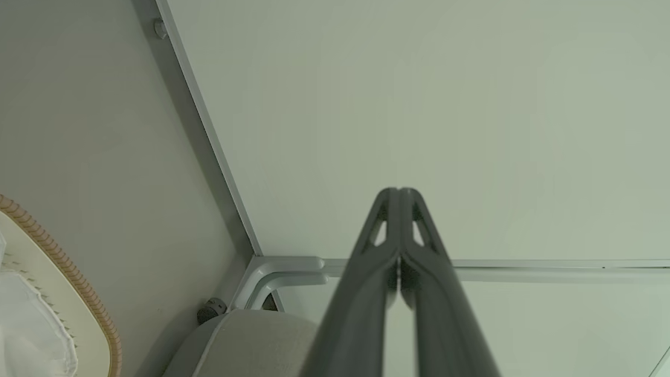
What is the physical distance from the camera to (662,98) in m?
0.523

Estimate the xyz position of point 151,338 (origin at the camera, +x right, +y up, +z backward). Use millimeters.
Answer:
(-330, -273, -712)

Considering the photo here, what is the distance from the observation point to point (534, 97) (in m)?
0.580

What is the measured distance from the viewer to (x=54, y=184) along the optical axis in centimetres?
53.8

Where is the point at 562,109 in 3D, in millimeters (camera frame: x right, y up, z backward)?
(394, 137, -580)

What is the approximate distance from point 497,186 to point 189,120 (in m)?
0.657

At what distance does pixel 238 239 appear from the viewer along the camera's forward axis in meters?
1.003

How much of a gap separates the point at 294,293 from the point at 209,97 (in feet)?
1.927

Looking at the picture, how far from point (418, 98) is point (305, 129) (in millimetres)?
224

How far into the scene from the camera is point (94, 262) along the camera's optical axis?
60.1cm

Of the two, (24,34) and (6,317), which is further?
(24,34)

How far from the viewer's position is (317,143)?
0.729 metres

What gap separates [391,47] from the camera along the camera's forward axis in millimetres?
587

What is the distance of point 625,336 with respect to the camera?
2.925ft

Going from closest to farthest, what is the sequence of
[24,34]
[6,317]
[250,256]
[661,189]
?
[6,317] → [24,34] → [661,189] → [250,256]

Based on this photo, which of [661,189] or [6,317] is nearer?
[6,317]

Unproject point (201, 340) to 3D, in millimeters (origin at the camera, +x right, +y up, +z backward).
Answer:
(-242, -278, -710)

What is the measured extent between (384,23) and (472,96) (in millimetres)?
194

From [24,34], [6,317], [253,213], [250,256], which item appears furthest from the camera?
[250,256]

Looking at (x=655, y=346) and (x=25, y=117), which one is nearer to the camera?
(x=25, y=117)

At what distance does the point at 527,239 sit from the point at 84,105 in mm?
858

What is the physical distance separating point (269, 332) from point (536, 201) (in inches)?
23.00

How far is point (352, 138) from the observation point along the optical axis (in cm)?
70.7
